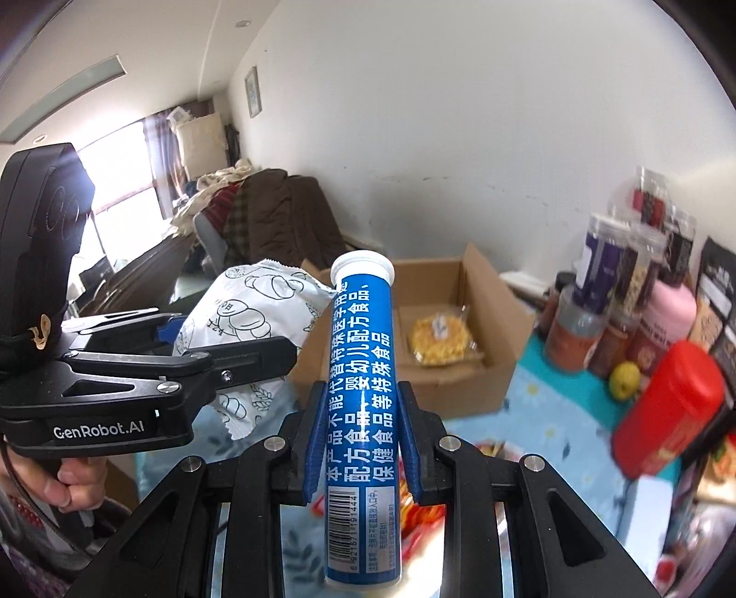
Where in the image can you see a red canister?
(667, 409)

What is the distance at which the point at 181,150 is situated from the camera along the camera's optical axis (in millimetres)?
2061

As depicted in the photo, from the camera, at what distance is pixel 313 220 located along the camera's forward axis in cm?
91.6

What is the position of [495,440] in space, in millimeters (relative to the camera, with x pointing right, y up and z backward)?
(149, -143, -275)

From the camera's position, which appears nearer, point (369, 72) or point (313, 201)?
point (369, 72)

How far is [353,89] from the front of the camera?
28.73 inches

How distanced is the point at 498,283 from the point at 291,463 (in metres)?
0.315

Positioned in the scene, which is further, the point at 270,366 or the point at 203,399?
the point at 270,366

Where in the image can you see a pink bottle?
[667, 317]

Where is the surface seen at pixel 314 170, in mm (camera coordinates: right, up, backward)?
(-229, 668, -1191)

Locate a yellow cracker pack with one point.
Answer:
(439, 340)

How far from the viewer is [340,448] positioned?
0.091 m

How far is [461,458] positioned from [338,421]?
0.046 meters

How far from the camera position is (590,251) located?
0.808 feet

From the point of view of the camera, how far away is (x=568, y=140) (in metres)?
0.333

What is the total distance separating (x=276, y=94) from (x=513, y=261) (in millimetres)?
1542

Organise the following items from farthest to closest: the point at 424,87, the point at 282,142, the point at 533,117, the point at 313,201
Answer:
the point at 282,142 → the point at 313,201 → the point at 424,87 → the point at 533,117

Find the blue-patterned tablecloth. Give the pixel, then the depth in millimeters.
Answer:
(543, 414), 287 millimeters

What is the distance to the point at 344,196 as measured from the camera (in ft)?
3.514

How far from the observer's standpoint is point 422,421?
89 mm

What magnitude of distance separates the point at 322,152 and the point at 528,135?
2.960ft

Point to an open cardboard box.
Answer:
(464, 368)
